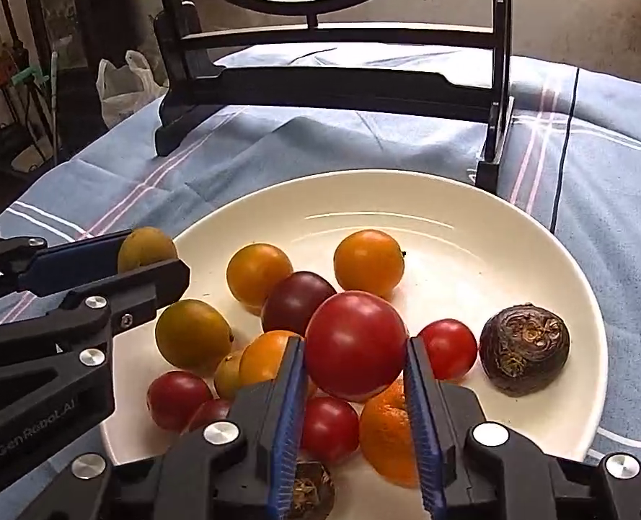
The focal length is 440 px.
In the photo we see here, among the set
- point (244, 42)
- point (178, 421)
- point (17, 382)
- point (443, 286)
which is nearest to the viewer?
point (17, 382)

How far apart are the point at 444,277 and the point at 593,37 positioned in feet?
2.88

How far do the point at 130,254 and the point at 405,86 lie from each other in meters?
0.29

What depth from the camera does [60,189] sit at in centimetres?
42.1

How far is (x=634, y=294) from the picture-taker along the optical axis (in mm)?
222

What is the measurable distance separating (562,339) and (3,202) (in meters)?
2.74

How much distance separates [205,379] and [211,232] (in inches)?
4.02

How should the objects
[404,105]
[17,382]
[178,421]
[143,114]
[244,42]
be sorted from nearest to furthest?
[17,382] < [178,421] < [404,105] < [244,42] < [143,114]

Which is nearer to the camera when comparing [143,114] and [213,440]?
[213,440]

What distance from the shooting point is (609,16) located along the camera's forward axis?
0.70 metres

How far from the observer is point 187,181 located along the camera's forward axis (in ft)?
1.20

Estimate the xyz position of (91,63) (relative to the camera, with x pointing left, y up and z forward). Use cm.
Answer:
(82.6, 67.9, 131.6)

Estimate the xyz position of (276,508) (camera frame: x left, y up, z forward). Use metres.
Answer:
(0.008, -0.042, 0.066)

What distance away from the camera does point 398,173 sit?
0.29 metres

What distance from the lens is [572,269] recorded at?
20.4 centimetres

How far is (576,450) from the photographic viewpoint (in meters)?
0.14

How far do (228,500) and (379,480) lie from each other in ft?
0.42

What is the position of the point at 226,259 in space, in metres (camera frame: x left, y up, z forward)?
(0.062, 0.000, 0.288)

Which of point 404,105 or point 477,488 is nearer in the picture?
point 477,488

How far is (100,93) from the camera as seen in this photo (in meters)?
1.12

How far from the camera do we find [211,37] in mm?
413

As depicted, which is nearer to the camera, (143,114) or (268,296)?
(268,296)

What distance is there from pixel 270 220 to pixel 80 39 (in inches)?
59.94
